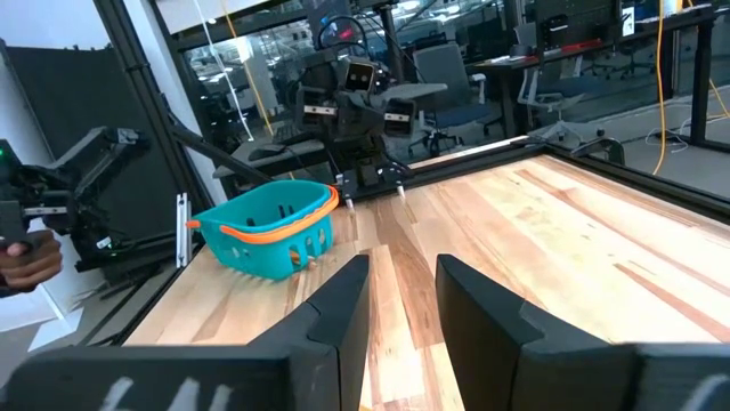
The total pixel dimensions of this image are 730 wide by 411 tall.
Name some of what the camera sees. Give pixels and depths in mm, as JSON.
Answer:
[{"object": "basket", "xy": [270, 228], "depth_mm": 463}]

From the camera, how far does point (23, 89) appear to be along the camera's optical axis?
2.37 meters

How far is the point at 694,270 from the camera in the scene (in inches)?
13.67

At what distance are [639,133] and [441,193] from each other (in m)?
3.51

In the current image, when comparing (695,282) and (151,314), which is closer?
(695,282)

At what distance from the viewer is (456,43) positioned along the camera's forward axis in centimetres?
322.9

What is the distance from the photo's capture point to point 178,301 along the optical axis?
544 millimetres

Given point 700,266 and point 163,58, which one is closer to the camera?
point 700,266

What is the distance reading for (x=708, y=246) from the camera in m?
0.37

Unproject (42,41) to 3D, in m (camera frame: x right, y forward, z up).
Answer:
(-2.220, 2.472, 1.110)

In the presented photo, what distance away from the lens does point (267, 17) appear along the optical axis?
319.2 cm

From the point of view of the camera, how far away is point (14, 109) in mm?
2303

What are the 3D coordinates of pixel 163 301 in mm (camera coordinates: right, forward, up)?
(-316, 558, -146)

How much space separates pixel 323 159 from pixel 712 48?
3.42m

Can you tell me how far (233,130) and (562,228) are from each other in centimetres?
338.6

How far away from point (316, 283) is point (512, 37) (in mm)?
3488

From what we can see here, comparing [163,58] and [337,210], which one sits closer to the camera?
[337,210]

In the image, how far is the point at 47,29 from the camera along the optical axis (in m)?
2.48
